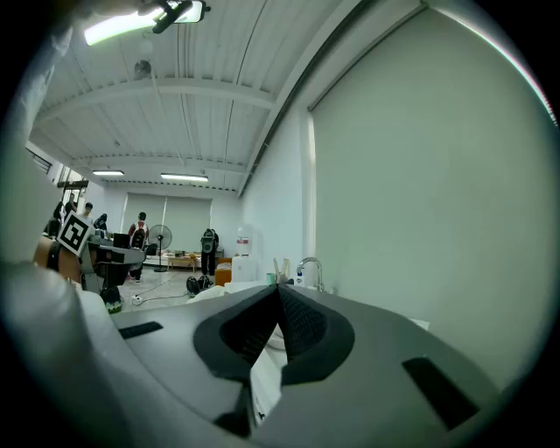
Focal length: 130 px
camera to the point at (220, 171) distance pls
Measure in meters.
Roughly 3.083m from the viewpoint.
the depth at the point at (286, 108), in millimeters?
Around 1439mm.
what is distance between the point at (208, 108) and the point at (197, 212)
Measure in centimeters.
They're about 312.1cm apart.
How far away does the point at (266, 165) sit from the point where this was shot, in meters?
Roughly 2.015m from the viewpoint.
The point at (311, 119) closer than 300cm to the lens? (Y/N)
Y
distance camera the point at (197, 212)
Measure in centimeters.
Roughly 374.9cm.
